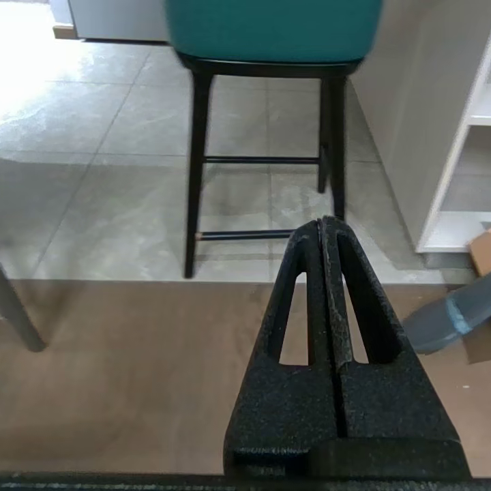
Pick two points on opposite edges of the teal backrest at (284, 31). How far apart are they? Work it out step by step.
True span: about 36.0 cm
Edges: (170, 31), (375, 31)
Span in pixels = 375 - 170 = 205 px
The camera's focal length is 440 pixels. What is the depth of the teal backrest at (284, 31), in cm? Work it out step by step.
Distance = focal length * true span / span in pixels = 440 * 36.0 / 205 = 77.3 cm
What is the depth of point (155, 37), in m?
2.375
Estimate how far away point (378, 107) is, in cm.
149.1
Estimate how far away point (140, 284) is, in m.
1.124
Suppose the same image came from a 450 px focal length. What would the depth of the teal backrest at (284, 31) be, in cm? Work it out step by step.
Distance = focal length * true span / span in pixels = 450 * 36.0 / 205 = 79.0 cm
